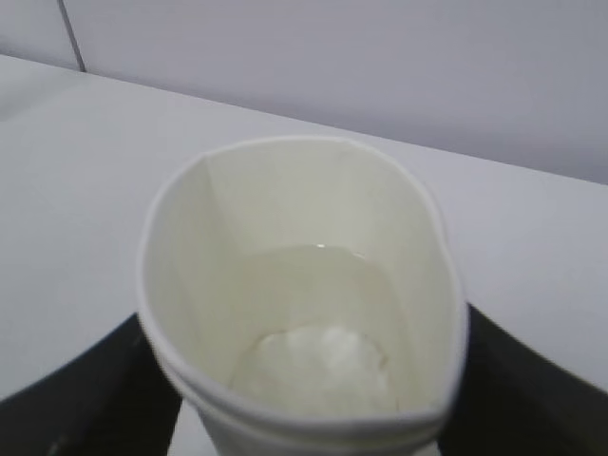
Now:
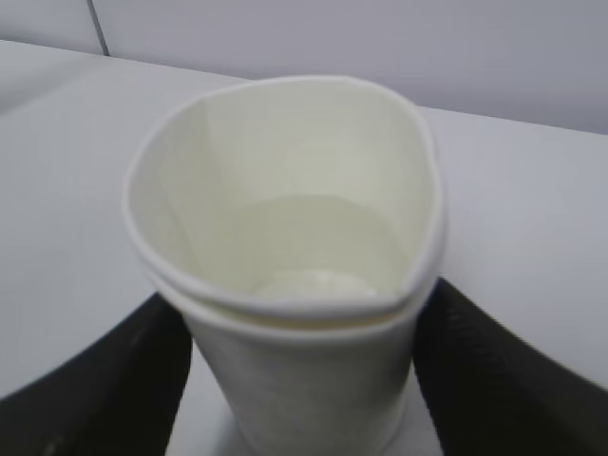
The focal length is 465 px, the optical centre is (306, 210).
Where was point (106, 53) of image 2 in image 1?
[83, 69]
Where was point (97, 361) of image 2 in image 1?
on the gripper
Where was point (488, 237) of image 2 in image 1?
[468, 298]
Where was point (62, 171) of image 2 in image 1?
[27, 205]
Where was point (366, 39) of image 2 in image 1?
[349, 71]
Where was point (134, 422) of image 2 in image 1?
on the gripper
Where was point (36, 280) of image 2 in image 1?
out of view
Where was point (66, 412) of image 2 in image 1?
on the gripper
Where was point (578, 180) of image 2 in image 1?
[561, 234]
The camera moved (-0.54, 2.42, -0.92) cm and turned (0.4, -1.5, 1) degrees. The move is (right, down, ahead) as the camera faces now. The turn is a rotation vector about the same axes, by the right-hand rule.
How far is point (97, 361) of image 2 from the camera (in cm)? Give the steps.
In image 1: it moves with the camera, so can't triangulate
Depth ≈ 8.0 cm
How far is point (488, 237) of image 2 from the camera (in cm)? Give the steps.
In image 1: (468, 298)
Lens distortion: small
Without the rotation = (468, 298) rotated by (-0.4, 1.5, -1) degrees = (484, 299)
Disparity in y = 299 - 237 = 62 px
Pixels from centre = 299 - 210 = 89 px
Depth = (focal length × move down - pixels from centre × move ahead) / disparity = (465 × 2.42 - 89 × (-0.92)) / 62 = (1125.3 - (-81.88)) / 62 = 1207.18 / 62 = 19.5 cm
